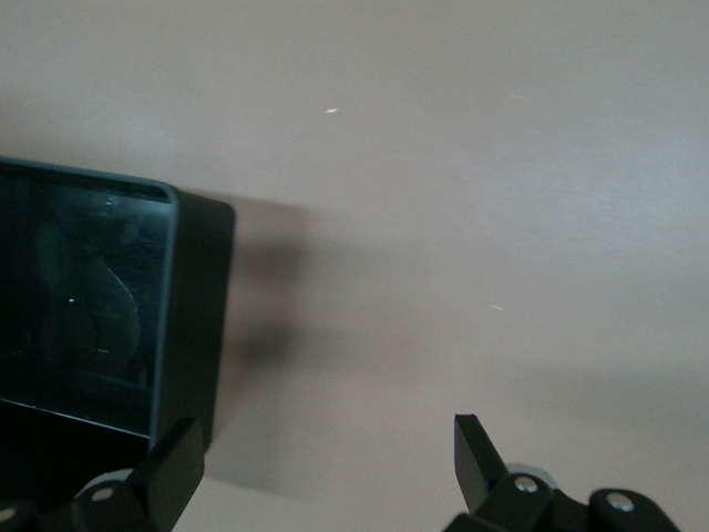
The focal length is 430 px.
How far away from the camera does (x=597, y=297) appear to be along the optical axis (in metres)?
0.307

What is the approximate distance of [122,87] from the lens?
353 mm

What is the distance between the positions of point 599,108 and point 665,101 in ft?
0.136

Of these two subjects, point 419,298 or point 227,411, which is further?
point 227,411

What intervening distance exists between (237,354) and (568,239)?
27.3 centimetres

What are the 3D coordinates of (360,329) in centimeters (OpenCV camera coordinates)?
(0.3, 4.9, 33.9)

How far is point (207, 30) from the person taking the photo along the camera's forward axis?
1.102ft

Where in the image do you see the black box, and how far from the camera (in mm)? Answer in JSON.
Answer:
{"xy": [199, 321], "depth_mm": 300}

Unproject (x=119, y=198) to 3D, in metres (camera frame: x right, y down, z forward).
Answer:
(-0.192, -0.055, 0.343)

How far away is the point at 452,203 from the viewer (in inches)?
12.53

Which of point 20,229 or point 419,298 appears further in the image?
point 20,229

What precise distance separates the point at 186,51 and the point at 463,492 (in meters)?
0.361

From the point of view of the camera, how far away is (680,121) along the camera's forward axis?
0.289m

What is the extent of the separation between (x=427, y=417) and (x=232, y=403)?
0.535 feet

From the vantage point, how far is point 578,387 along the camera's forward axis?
31.5 cm

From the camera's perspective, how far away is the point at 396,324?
1.095 ft

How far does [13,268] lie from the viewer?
36.9 cm

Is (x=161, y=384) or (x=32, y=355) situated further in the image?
(x=32, y=355)
